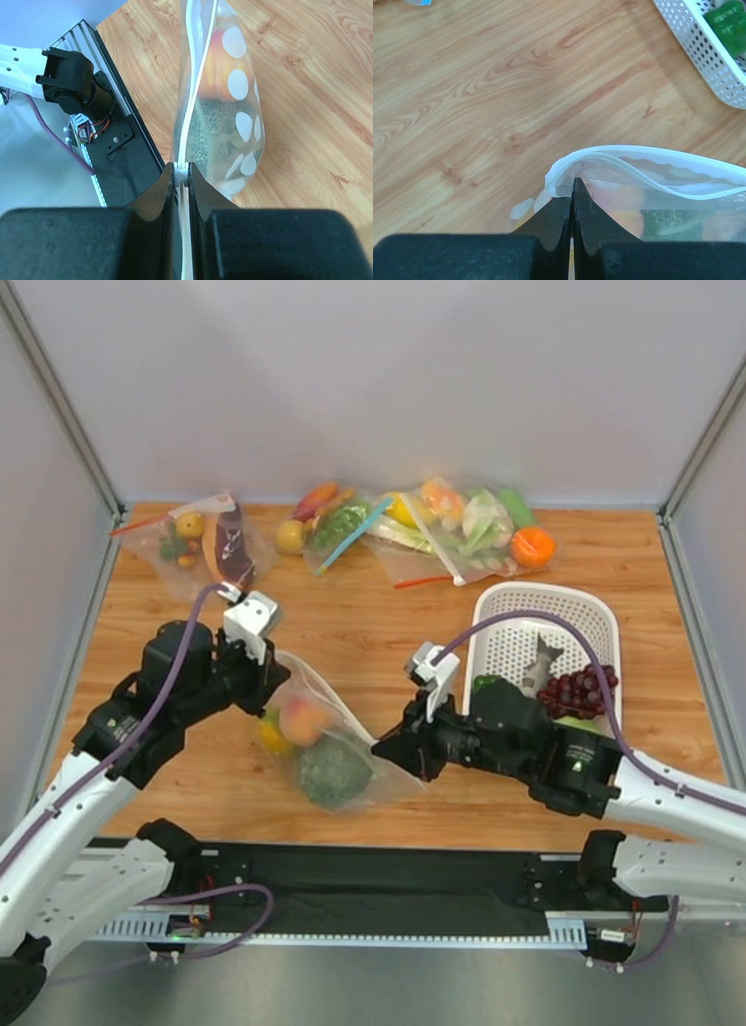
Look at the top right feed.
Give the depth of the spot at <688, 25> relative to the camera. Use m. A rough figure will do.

0.37 meters

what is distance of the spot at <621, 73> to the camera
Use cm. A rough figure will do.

41 centimeters

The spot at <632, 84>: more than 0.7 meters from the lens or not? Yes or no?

no

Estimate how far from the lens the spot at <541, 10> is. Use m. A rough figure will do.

0.43 meters

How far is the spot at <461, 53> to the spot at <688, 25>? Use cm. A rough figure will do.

32 centimeters

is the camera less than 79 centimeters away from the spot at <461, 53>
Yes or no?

yes

